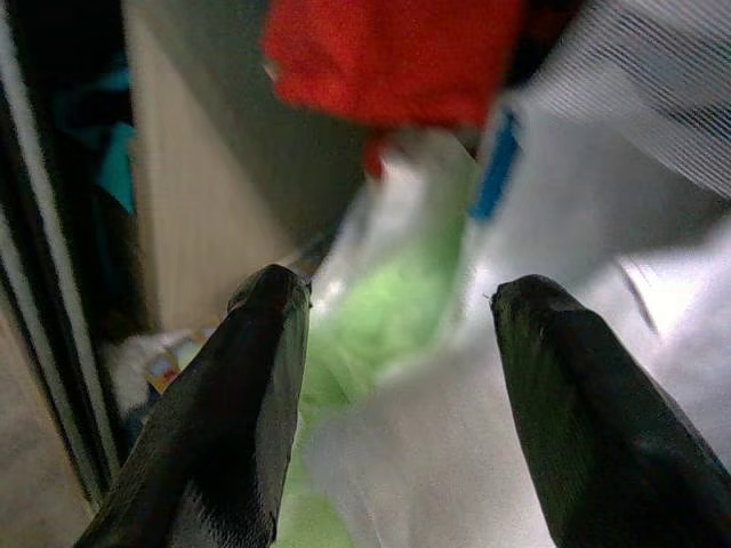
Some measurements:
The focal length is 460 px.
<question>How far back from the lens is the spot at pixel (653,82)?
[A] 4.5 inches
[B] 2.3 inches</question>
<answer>A</answer>
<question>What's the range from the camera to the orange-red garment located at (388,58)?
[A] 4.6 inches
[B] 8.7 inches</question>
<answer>A</answer>
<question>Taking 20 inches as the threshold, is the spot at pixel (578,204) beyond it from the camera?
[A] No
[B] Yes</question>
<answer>A</answer>
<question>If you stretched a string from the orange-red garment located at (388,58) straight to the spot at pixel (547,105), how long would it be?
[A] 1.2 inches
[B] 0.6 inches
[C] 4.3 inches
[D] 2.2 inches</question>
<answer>D</answer>
